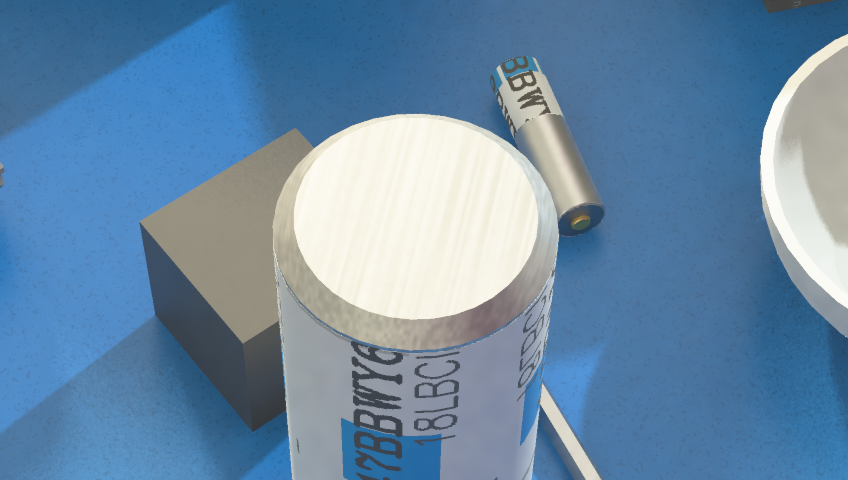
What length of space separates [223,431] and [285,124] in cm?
9.4

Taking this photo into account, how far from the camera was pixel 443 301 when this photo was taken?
39.1 centimetres

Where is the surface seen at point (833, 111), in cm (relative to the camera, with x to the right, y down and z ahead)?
(10.4, -3.3, 55.6)

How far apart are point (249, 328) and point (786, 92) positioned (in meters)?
0.146

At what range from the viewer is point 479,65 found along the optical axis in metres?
0.592

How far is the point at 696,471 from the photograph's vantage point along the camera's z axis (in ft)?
1.717

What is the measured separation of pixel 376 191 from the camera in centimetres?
40.4

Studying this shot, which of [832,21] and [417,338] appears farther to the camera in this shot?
[832,21]

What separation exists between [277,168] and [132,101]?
7.9cm

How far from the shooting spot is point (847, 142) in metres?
0.561

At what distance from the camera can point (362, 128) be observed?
1.353 ft

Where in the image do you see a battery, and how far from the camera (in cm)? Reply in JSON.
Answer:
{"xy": [547, 143], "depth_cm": 56.0}

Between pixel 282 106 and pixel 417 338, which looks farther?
pixel 282 106

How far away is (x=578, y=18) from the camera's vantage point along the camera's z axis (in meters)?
0.601

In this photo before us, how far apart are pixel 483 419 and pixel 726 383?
135mm

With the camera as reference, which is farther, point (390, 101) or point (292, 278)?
point (390, 101)

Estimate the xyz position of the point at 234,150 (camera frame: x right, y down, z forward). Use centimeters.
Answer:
(-5.0, -2.4, 57.5)

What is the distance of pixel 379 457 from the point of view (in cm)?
42.5
